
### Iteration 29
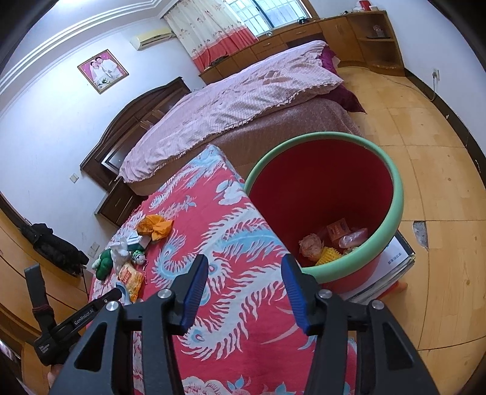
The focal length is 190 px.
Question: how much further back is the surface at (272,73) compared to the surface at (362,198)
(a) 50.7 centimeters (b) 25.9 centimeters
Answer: (a)


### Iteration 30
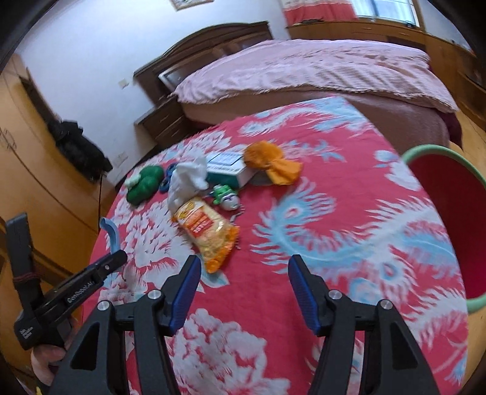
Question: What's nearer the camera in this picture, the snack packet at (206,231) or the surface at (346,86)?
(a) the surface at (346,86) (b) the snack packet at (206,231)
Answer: (b)

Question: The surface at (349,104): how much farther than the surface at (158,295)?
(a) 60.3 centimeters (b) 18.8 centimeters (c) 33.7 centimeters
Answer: (b)

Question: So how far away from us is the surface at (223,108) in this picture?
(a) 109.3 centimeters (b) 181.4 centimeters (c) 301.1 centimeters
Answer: (a)

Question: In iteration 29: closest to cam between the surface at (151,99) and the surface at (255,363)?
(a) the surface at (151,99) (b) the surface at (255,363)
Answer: (b)

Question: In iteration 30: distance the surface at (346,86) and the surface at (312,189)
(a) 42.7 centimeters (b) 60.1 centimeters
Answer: (b)

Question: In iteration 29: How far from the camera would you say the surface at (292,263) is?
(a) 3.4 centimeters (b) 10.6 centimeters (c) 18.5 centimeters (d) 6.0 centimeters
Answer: (b)

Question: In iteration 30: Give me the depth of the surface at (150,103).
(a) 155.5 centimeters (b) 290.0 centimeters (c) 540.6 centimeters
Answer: (a)

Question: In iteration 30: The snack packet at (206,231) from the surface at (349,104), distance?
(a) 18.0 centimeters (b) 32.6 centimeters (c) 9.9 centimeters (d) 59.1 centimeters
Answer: (b)

